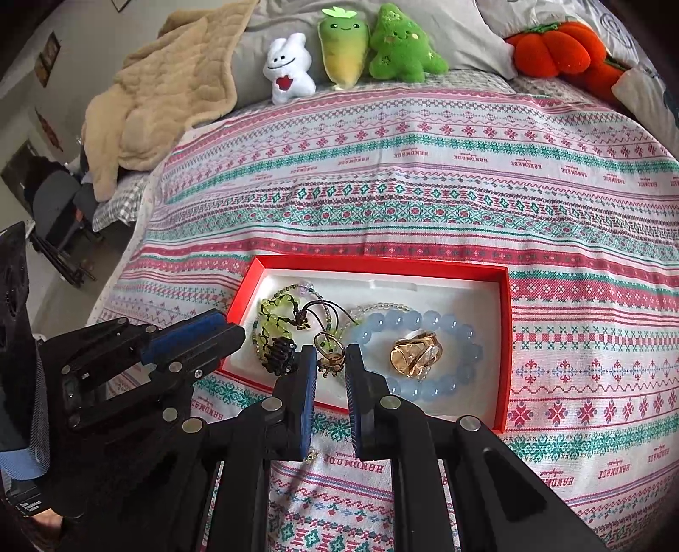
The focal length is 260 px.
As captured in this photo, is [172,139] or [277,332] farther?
[172,139]

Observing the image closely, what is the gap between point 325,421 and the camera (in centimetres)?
16.6

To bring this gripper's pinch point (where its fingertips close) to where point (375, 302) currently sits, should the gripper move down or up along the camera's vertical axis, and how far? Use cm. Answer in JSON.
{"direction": "up", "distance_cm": 2.6}

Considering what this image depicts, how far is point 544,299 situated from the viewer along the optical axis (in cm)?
15.6

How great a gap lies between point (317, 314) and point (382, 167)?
190mm

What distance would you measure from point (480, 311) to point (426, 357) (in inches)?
1.81

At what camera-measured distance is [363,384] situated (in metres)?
0.089

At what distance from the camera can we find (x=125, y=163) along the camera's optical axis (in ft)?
2.346

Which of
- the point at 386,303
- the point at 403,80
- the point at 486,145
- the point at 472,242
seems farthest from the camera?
the point at 403,80

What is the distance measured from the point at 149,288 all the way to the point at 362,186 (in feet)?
0.988

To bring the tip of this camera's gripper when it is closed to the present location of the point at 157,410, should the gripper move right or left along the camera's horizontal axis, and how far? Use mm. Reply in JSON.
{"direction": "left", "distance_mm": 78}

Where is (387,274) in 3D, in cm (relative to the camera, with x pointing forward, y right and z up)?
(16.8, 3.6, 0.8)

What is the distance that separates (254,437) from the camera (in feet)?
0.205

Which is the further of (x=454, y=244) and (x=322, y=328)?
(x=454, y=244)

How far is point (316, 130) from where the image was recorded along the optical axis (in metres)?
0.341

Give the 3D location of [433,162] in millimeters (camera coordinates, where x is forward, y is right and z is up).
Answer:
(254, 114, 139)

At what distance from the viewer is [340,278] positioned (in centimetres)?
18.0

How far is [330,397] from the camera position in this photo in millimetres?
152

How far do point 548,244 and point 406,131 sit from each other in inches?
8.45

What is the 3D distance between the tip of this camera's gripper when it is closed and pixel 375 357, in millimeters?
31

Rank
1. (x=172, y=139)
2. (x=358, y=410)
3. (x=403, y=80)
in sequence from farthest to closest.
(x=172, y=139) → (x=403, y=80) → (x=358, y=410)

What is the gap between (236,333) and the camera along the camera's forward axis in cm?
14.5

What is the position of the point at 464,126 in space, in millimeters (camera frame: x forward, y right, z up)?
(255, 169, 204)

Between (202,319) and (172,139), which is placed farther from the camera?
(172,139)

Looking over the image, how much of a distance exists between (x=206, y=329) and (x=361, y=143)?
11.48 inches

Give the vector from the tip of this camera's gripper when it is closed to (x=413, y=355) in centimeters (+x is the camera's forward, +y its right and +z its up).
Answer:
(0.0, 4.1, 0.0)

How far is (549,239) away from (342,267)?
0.190 m
